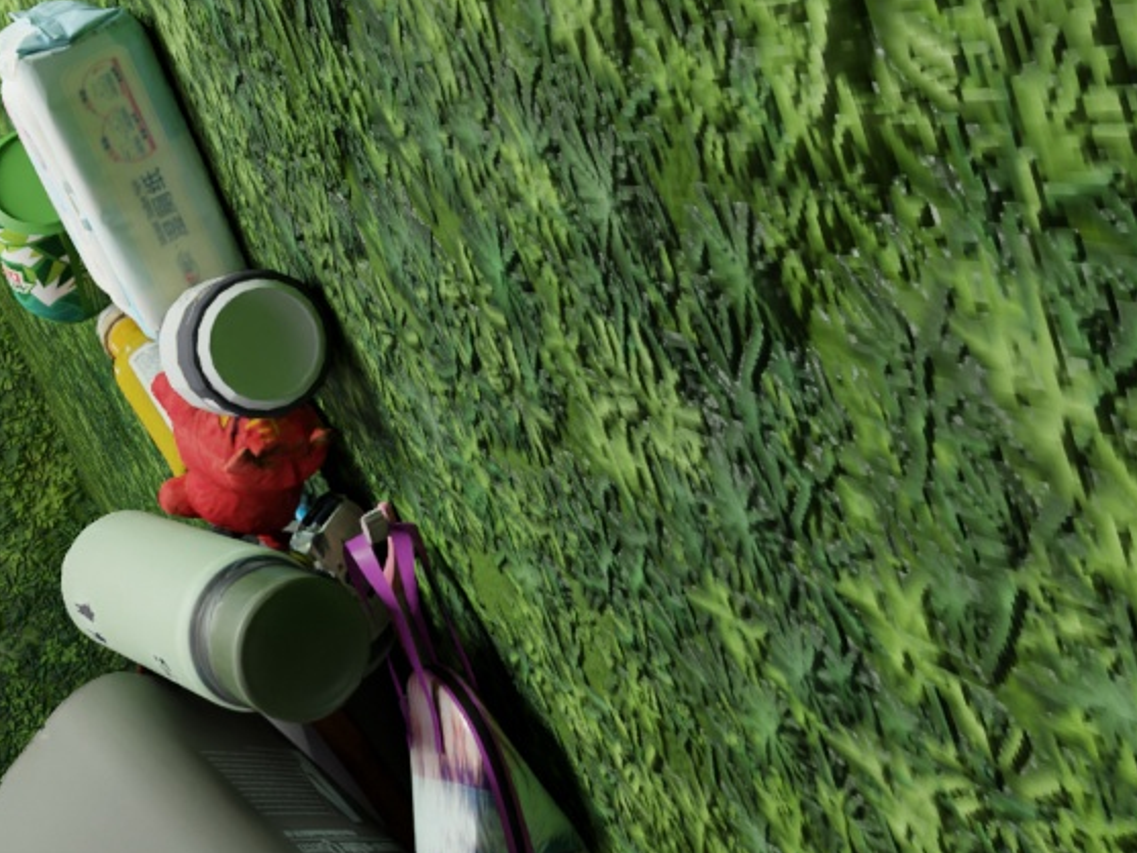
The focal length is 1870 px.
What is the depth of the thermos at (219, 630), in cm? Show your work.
Edges: (60, 568), (372, 667)
Real size parallel to the image plane ≈ 15.8 cm
Apparent size = sqrt((372 - 60)^2 + (667 - 568)^2) = 327 px
Distance from the camera = focal length * real size / apparent size = 1870 * 15.8 / 327 = 90.4 cm
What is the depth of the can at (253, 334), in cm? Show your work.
Edges: (157, 345), (329, 345)
Real size parallel to the image plane ≈ 7.8 cm
Apparent size = 329 - 157 = 172 px
Distance from the camera = focal length * real size / apparent size = 1870 * 7.8 / 172 = 84.8 cm
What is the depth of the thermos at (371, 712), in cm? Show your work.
Edges: (353, 506), (386, 832)
Real size parallel to the image plane ≈ 19.1 cm
Apparent size = sqrt((386 - 353)^2 + (832 - 506)^2) = 328 px
Distance from the camera = focal length * real size / apparent size = 1870 * 19.1 / 328 = 108.9 cm
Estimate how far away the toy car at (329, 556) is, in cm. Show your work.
Edges: (319, 477), (374, 667)
Real size parallel to the image plane ≈ 10.0 cm
Apparent size = sqrt((374 - 319)^2 + (667 - 477)^2) = 198 px
Distance from the camera = focal length * real size / apparent size = 1870 * 10.0 / 198 = 94.4 cm
